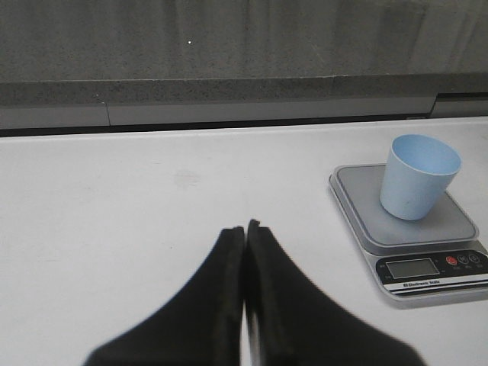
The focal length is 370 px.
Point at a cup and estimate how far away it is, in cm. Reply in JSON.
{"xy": [422, 164], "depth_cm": 45.1}
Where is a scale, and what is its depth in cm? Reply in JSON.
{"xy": [429, 261], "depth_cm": 42.5}
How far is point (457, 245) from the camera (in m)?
0.437
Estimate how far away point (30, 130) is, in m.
0.615
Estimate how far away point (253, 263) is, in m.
0.102
